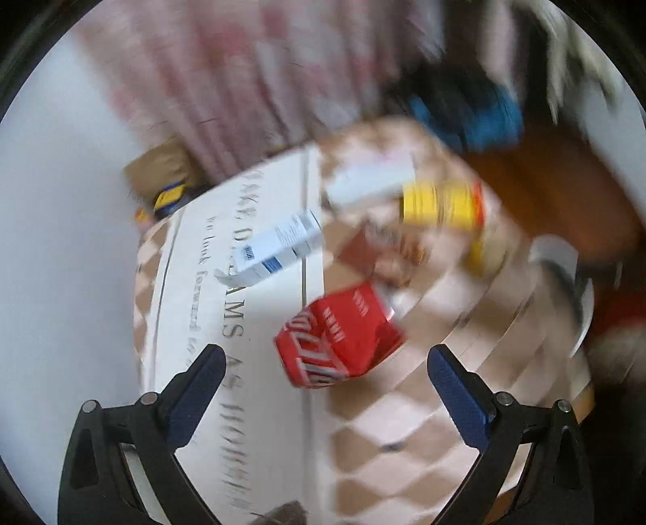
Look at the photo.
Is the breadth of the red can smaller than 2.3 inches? no
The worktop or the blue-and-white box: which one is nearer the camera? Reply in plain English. The worktop, I think.
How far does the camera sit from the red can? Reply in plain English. Looks like 7.3 inches.
